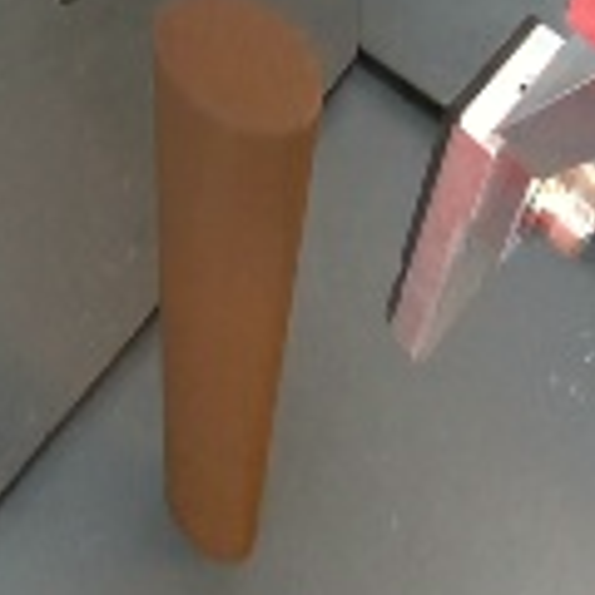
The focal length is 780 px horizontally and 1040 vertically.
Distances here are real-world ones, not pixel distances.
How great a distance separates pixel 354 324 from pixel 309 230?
37mm

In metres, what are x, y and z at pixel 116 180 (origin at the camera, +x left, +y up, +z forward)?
(0.064, 0.031, 0.270)

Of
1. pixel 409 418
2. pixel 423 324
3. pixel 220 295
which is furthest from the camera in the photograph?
pixel 409 418

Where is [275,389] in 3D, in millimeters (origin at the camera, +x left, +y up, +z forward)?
(6, -17, 195)

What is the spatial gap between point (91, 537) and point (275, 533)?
61 millimetres

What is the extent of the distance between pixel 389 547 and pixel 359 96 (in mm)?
158

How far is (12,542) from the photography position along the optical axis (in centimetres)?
24.6

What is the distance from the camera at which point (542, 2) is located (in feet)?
1.08

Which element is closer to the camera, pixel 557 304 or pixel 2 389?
pixel 2 389

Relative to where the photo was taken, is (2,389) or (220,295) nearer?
(220,295)

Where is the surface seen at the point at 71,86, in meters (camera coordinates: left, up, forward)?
(0.077, 0.054, 0.257)

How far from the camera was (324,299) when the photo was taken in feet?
1.00

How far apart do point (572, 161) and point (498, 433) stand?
0.19m

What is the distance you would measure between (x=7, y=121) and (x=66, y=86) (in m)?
0.02

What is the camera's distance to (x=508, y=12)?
33.4cm

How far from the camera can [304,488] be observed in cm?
26.9

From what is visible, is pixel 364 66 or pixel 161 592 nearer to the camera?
pixel 161 592

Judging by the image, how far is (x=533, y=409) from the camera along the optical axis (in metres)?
0.29

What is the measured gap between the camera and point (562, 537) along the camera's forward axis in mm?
274

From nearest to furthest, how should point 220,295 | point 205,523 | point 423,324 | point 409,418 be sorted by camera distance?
point 423,324 → point 220,295 → point 205,523 → point 409,418

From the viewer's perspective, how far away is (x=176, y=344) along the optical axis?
18.7 cm

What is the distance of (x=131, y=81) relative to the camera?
27.3cm

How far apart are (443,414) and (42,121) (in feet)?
0.53
